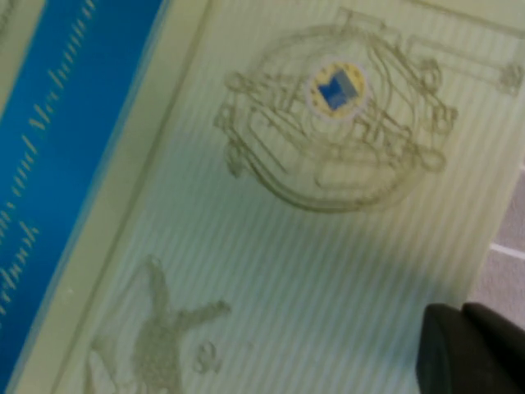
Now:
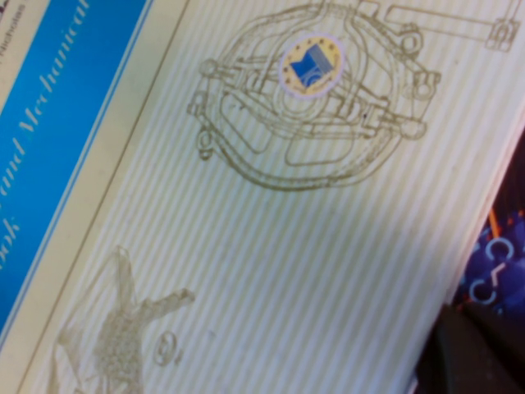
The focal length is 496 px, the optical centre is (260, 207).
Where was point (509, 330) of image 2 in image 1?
on the gripper
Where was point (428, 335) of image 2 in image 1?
on the gripper
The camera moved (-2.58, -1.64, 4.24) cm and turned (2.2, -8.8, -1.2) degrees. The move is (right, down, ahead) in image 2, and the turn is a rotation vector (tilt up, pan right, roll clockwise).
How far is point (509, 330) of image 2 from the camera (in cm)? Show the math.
In image 1: it moves with the camera, so can't triangulate
Estimated depth: about 9.9 cm
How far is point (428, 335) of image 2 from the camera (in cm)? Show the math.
In image 1: it moves with the camera, so can't triangulate
Estimated depth: about 10.9 cm
